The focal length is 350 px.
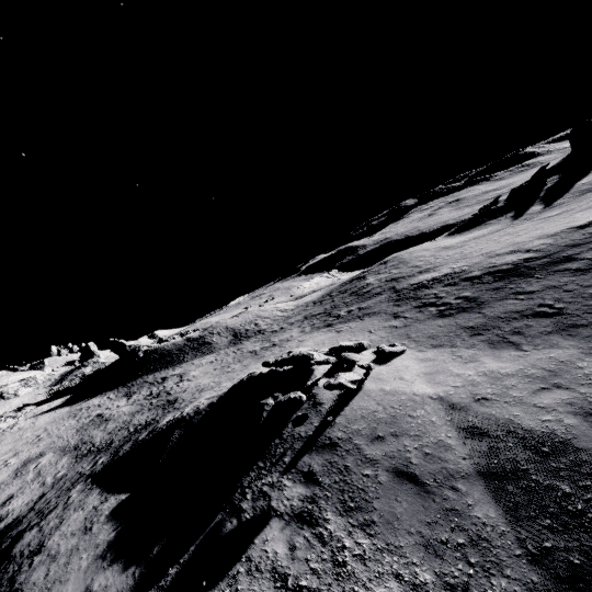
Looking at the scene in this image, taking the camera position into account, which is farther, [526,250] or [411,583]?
[526,250]

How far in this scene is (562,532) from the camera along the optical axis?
5.54m

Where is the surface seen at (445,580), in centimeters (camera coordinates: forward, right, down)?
(565, 248, 471)

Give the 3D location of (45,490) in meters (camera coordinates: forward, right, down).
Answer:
(18.46, -12.98, 10.14)

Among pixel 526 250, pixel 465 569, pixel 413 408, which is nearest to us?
pixel 465 569

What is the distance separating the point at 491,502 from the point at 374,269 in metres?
29.9

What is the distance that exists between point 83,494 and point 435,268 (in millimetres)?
22896

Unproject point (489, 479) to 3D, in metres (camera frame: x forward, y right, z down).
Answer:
(6.88, 3.90, 3.70)

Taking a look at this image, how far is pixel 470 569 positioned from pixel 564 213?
2612 centimetres

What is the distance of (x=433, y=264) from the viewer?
25284mm

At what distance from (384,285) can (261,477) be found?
18.8 metres

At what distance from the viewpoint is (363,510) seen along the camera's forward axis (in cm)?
737

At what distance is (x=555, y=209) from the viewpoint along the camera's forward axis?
87.7 ft

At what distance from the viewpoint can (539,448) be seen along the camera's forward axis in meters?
6.89

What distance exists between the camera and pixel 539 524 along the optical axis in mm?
5789

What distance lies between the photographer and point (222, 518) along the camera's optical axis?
828 cm

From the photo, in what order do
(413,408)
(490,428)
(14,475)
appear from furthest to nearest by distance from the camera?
1. (14,475)
2. (413,408)
3. (490,428)

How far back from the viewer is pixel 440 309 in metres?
16.0

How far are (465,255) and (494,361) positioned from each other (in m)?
15.3

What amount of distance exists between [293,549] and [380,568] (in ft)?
5.87

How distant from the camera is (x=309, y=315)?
31.4 m

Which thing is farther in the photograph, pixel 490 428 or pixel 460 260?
pixel 460 260

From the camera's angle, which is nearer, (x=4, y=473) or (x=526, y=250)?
(x=526, y=250)
